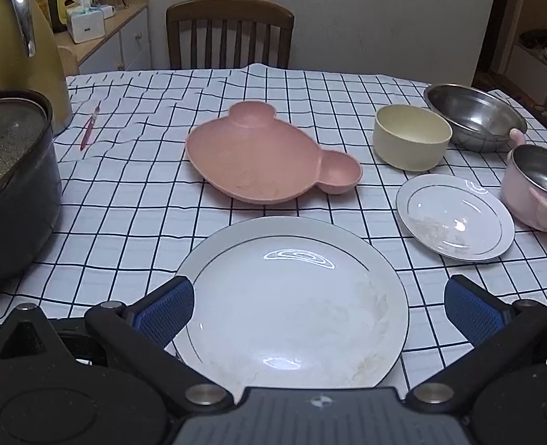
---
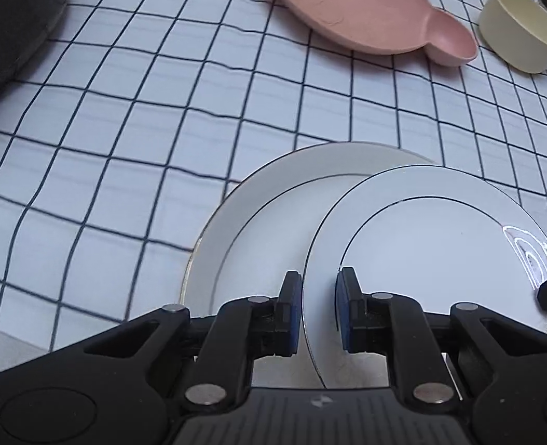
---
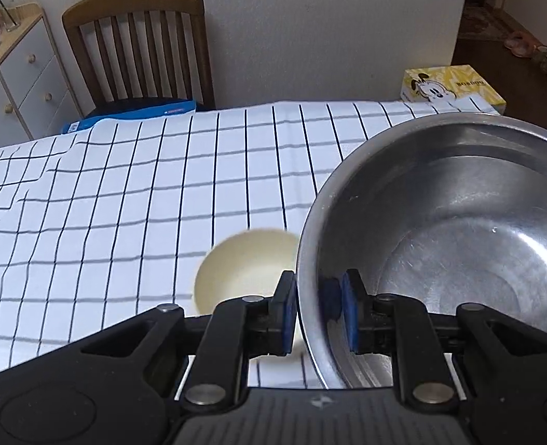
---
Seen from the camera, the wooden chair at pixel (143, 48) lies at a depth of 1.02 m.
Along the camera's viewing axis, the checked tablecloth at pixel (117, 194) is 0.45 m out.
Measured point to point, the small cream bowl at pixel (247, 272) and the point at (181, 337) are 0.26 m apart.
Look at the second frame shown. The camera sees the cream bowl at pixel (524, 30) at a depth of 0.30 m.
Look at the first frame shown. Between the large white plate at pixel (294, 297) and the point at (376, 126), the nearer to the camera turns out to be the large white plate at pixel (294, 297).
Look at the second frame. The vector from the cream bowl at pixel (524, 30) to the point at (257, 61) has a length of 0.28 m.
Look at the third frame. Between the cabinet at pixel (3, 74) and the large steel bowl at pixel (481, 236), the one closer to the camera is the large steel bowl.
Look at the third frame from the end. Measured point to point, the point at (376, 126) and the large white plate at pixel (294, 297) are 0.28 m apart.
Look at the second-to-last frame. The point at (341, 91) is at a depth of 0.28 m.
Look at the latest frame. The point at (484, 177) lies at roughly 0.19 m from the camera.
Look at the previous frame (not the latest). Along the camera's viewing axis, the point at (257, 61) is 0.28 m out.
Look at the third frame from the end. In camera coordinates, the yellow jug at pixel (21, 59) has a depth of 0.44 m.
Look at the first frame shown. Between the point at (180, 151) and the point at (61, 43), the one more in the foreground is the point at (180, 151).
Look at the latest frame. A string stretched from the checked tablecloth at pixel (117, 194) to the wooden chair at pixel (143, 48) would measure 0.76 m.
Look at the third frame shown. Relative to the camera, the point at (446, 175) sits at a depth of 0.19 m.
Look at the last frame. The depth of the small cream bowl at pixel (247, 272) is 0.35 m.
